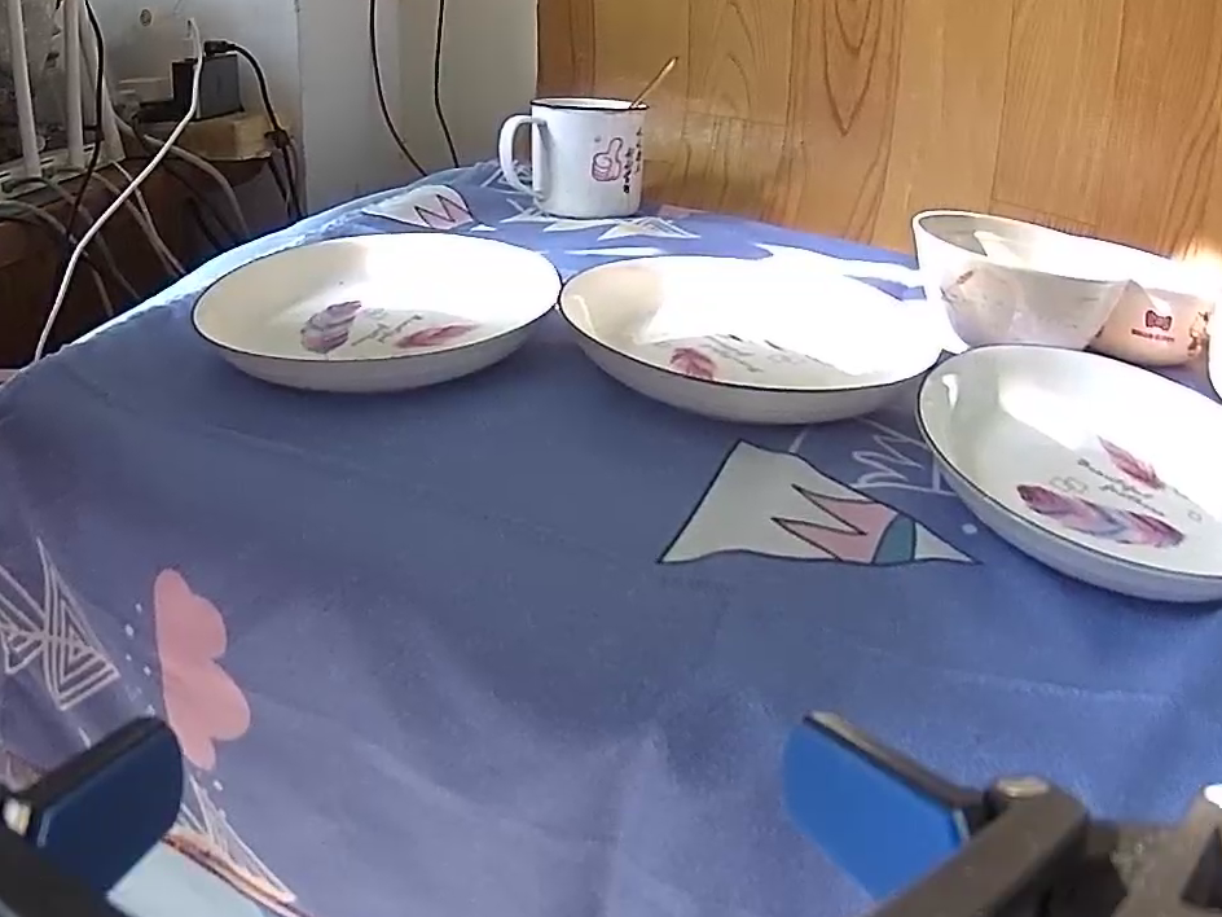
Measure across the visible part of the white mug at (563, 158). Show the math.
Real size ≈ 11.6 cm
Edges: (495, 158), (644, 158)
Size in pixels = 644 - 495 = 149 px
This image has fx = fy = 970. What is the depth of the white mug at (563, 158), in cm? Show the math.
Distance = focal length × real size / size in pixels = 970 × 11.6 / 149 = 75.5 cm
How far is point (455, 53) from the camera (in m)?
0.879
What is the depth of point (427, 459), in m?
0.384
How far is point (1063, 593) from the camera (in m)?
0.298
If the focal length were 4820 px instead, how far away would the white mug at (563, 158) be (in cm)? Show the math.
Distance = focal length × real size / size in pixels = 4820 × 11.6 / 149 = 375.2 cm
